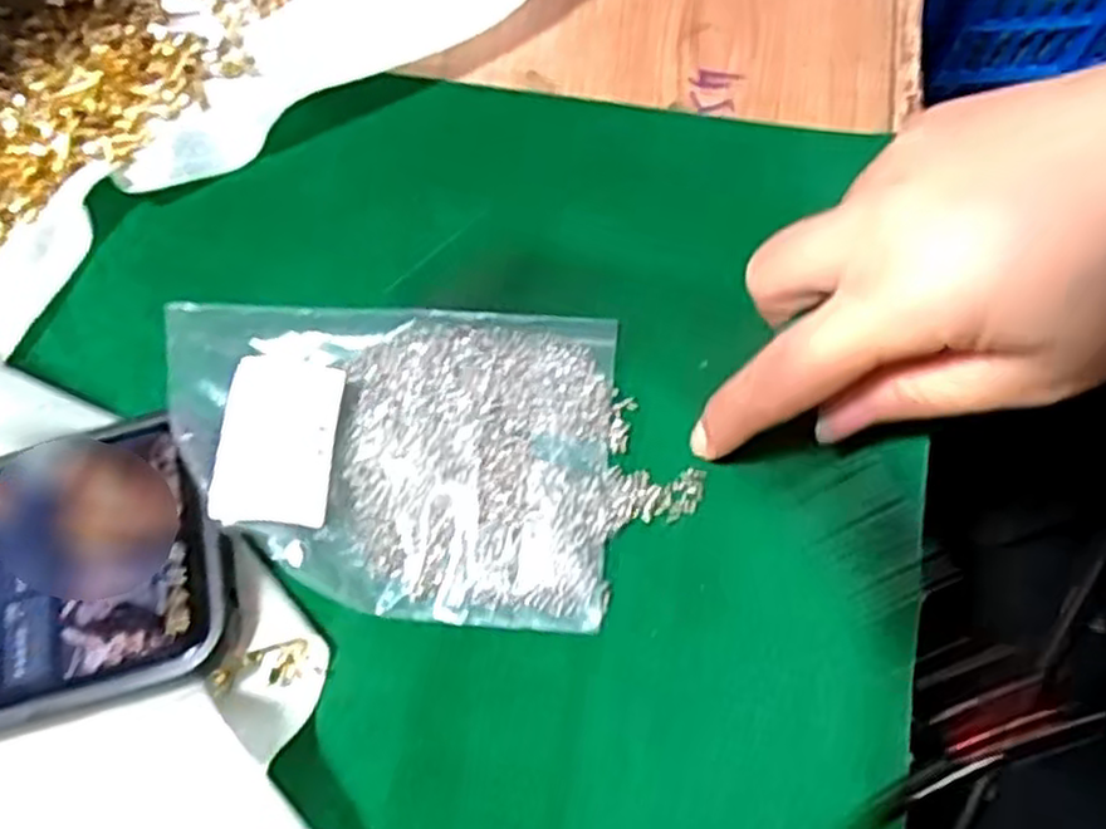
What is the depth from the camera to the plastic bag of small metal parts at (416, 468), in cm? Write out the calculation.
Opposite edges: (175, 432), (617, 435)
True size across the view ≈ 12.7 cm
Size in the image = √((617 - 175)² + (435 - 432)²) = 442 px
Focal length ≈ 930 px
Depth = focal length × true size / size in the image = 930 × 12.7 / 442 = 26.7 cm
